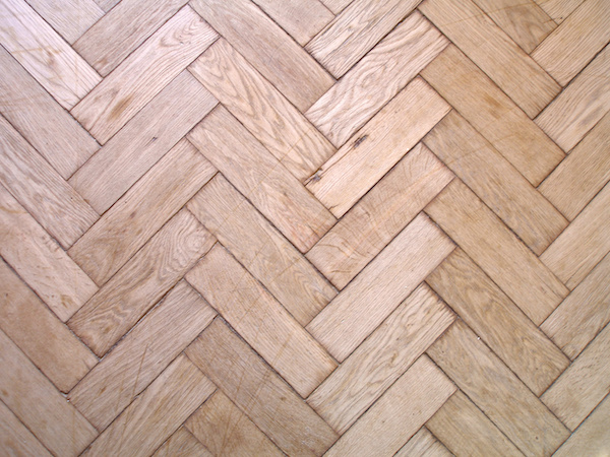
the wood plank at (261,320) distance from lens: 32.0 in
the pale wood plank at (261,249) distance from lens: 32.3 in
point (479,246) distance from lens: 32.4 in
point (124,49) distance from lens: 33.4 in
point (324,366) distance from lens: 31.9 in
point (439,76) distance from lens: 33.0 in
